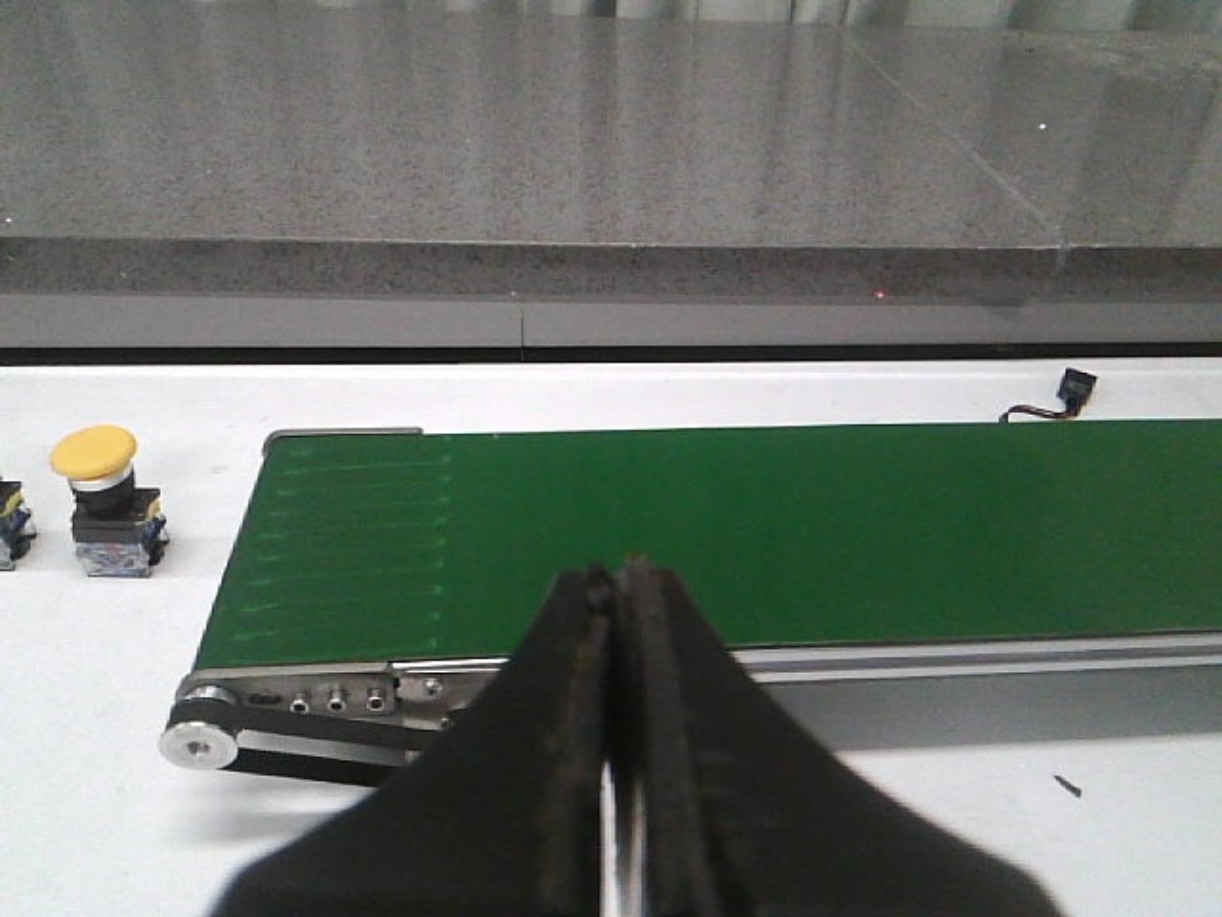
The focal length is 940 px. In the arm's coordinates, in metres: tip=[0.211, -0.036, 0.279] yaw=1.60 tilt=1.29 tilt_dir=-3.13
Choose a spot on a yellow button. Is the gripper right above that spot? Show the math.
Yellow button: pixel (92, 451)
Where the gripper would land: below the picture
Gap right in the picture ≈ -0.235 m
Gap up in the picture ≈ 0.289 m
Picture right, in the arm's axes = (cos(yaw), sin(yaw)) = (cos(1.60), sin(1.60)) = (-0.029, 1.000)
Picture up, in the arm's axes = (-sin(yaw), cos(yaw)) = (-1.000, -0.029)
Move = gap right · picture right + gap up · picture up = -0.235 · (-0.029, 1.000) + 0.289 · (-1.000, -0.029) = (-0.282, -0.243) m
New position = tip + move = (0.211, -0.036) + (-0.282, -0.243) = (-0.071, -0.279) m
Distance to move = √((-0.282)² + (-0.243)²) = 0.372 m
Lined up (within 0.02 m)? 0.372 ≥ 0.02, so no
